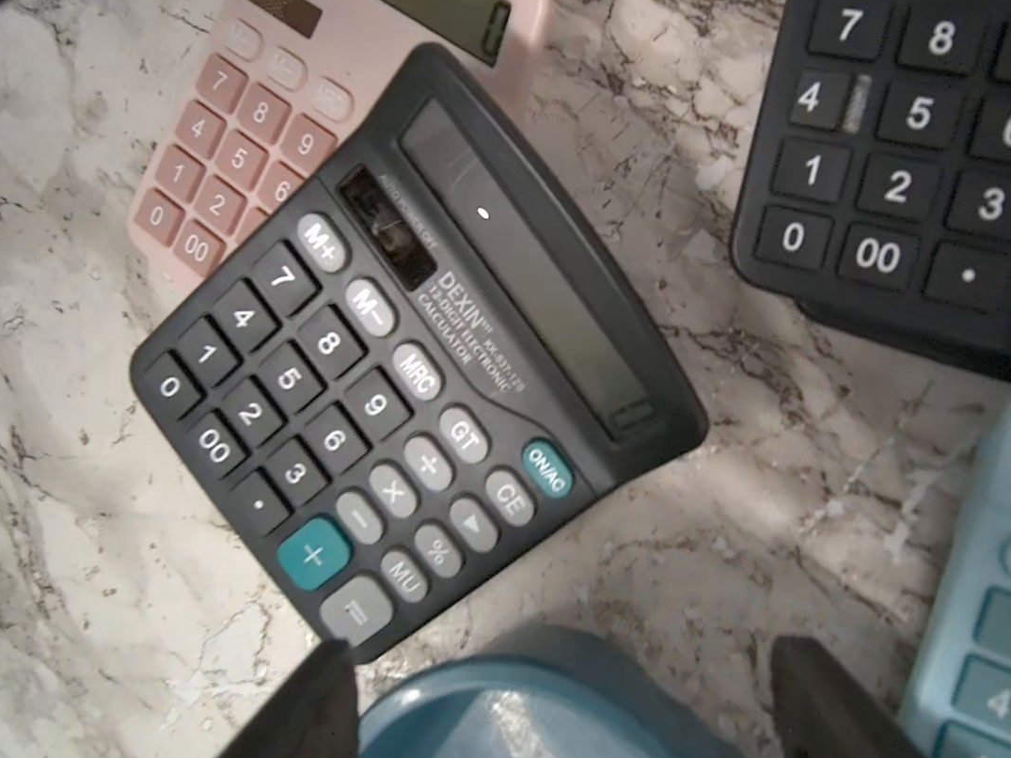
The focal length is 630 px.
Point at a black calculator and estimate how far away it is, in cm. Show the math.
Position in the image: (409, 379)
Edge pixels: (285, 203), (533, 546)
Size in pixels = √((533 - 285)² + (546 - 203)²) = 423 px
Actual size ≈ 11.7 cm
Distance = focal length × actual size / size in pixels = 630 × 11.7 / 423 = 17.4 cm
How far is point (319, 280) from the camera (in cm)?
18.2
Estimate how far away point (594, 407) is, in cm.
17.3
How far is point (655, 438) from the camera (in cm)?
16.6
